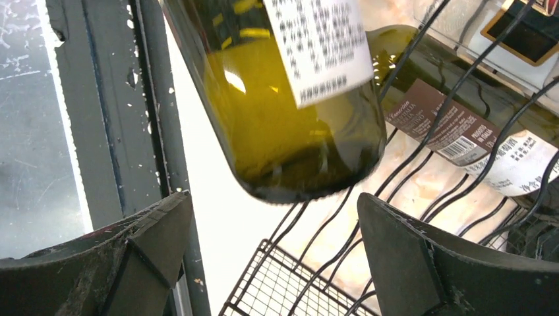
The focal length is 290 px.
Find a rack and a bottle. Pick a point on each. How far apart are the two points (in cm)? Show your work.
Rack: at (280, 289), depth ≈ 35.9 cm
Bottle: at (282, 69), depth ≈ 9.1 cm
Offset across the image ≈ 19.3 cm
Depth offset = 35.9 − 9.1 = 26.8 cm
Distance = √(offset across the image² + depth offset²) = √(19.3² + 26.8²) = 33.0 cm
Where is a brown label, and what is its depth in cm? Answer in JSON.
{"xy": [463, 139], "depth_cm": 21.7}
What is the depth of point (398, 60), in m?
0.217
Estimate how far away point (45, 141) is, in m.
0.385
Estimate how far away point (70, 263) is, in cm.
6.3
